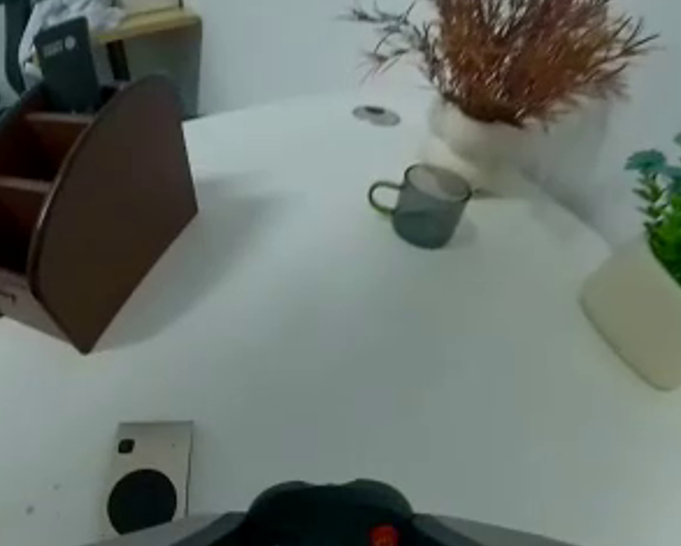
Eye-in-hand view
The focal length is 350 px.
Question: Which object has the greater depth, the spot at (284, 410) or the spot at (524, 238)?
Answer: the spot at (524, 238)

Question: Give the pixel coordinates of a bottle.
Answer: This image doesn't seem to have a bottle in it.

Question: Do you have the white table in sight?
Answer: yes

